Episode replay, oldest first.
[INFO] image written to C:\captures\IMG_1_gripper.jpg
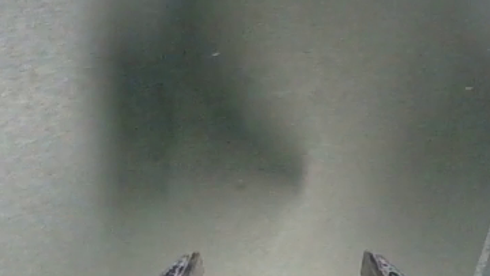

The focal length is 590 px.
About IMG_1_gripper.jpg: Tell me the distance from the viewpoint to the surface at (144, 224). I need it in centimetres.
Depth: 17.8 cm.
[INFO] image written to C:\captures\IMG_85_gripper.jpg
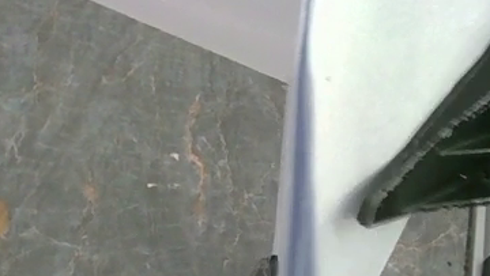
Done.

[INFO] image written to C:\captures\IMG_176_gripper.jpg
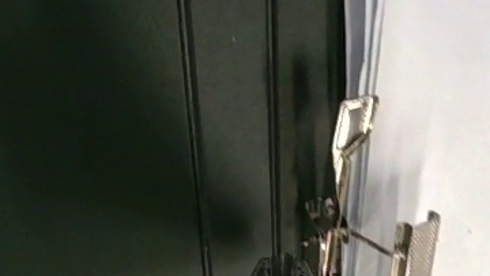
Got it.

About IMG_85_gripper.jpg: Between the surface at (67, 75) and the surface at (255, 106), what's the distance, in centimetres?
It comes to 20.6 cm.
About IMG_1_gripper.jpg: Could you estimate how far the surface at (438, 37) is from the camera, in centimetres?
17.7 cm or so.
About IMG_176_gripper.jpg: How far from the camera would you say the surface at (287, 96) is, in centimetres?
I'd say 14.2 cm.
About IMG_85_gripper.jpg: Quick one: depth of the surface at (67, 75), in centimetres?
Maybe 65.4 cm.
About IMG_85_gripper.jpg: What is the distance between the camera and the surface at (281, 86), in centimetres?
I'd say 72.9 cm.
